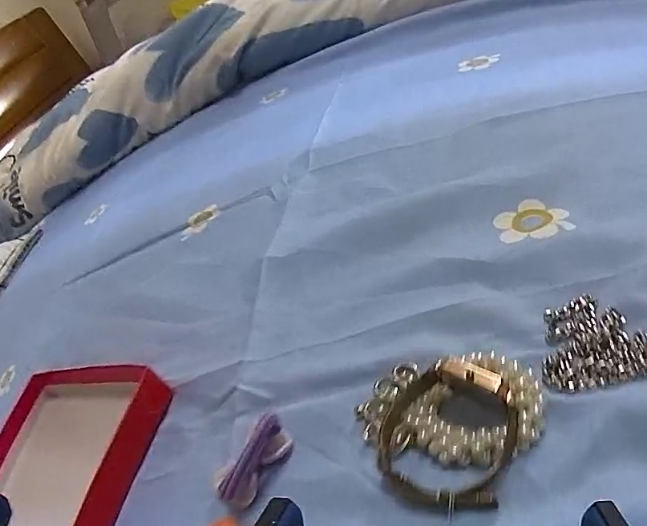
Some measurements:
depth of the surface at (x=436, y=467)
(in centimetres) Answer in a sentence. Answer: It's about 19.1 cm away.
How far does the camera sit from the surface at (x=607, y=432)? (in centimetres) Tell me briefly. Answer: Roughly 16.4 cm from the viewpoint.
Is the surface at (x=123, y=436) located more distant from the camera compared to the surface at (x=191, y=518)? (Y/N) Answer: Y
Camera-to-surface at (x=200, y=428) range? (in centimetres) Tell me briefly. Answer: 27.9 cm, roughly.
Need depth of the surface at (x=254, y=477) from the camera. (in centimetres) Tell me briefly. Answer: Close to 22.8 cm.
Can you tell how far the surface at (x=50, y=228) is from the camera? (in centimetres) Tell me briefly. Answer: Somewhere near 87.2 cm.
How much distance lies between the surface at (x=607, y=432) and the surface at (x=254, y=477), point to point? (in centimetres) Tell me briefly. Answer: Around 16.7 cm, point to point.
